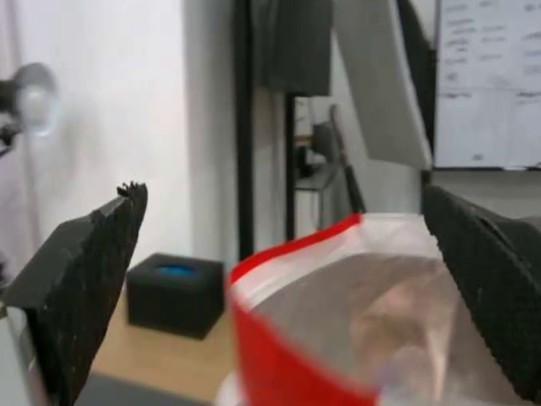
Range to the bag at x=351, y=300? 31.7 centimeters.
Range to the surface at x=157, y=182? 84.3 centimeters.
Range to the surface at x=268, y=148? 115.3 centimeters.
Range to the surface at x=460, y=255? 10.8 centimeters.
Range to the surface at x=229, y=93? 96.1 centimeters.
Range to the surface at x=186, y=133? 79.9 centimeters.
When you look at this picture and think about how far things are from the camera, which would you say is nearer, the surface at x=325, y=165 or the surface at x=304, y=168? Should be the surface at x=304, y=168.
